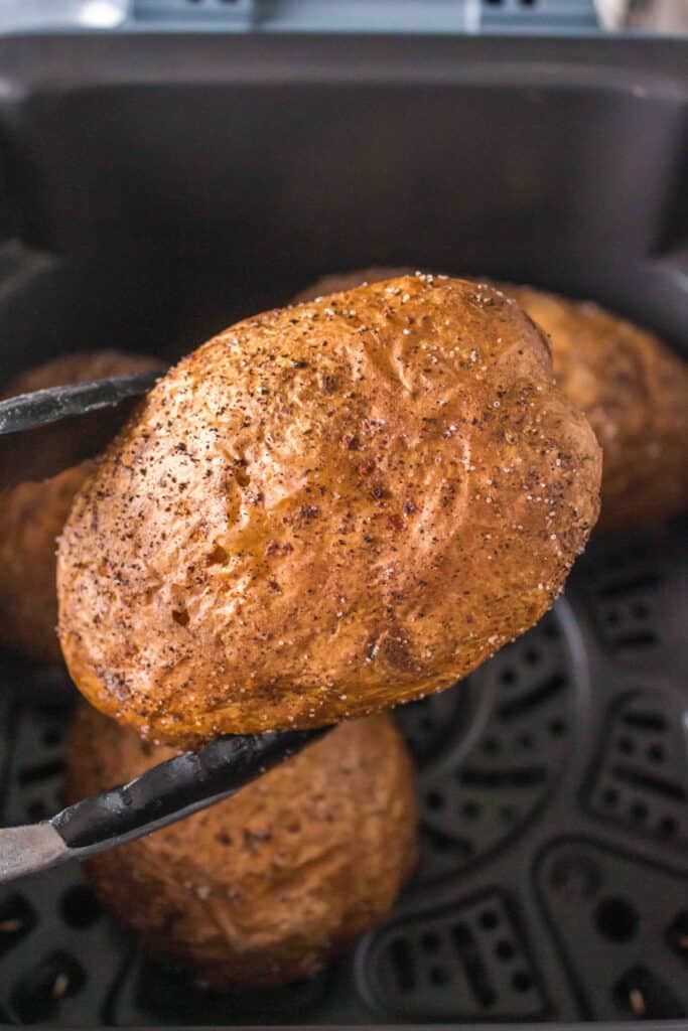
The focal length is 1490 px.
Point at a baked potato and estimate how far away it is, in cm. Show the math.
Pixel: (326, 514)
Opposite edges: (71, 663), (553, 387)
Size in the image = √((553 - 71)² + (663 - 387)²) = 555 px
Real size ≈ 10.3 cm
Distance from the camera = focal length · real size / size in the image = 1490 · 10.3 / 555 = 27.7 cm
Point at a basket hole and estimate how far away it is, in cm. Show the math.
Pixel: (46, 988)
Opposite edges: (17, 1016), (76, 960)
Size in the image = √((76 - 17)² + (1016 - 960)²) = 81 px
Real size ≈ 1.9 cm
Distance from the camera = focal length · real size / size in the image = 1490 · 1.9 / 81 = 35.0 cm
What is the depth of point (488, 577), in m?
0.28
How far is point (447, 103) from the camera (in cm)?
37.6
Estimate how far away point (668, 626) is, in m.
0.41
